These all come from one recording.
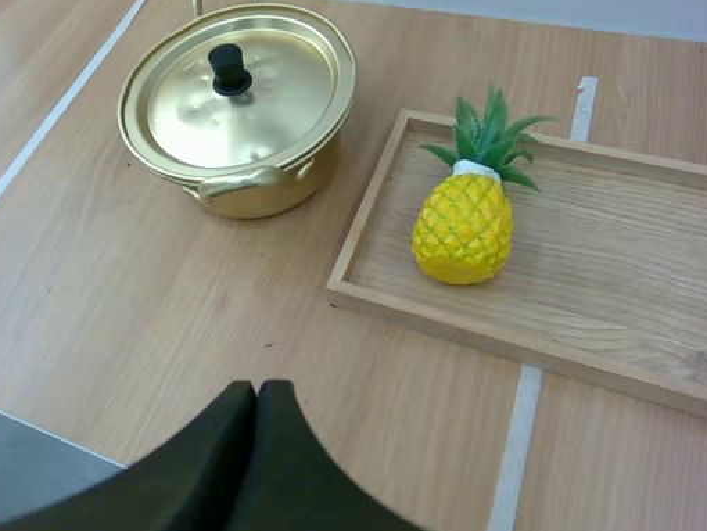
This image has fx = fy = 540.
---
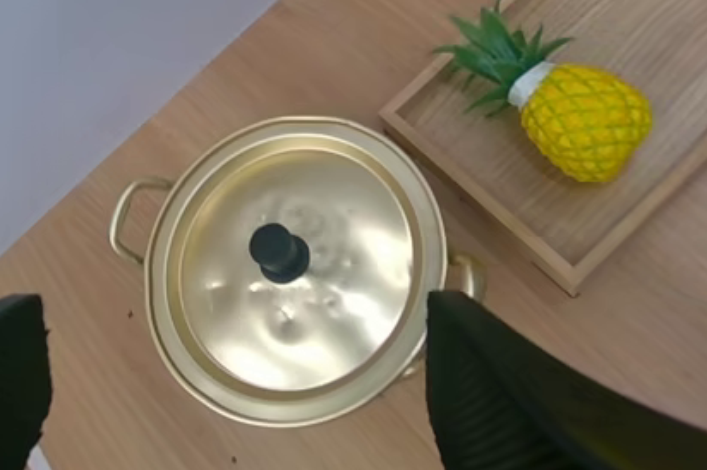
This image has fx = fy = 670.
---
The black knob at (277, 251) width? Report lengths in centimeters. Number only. 2.6
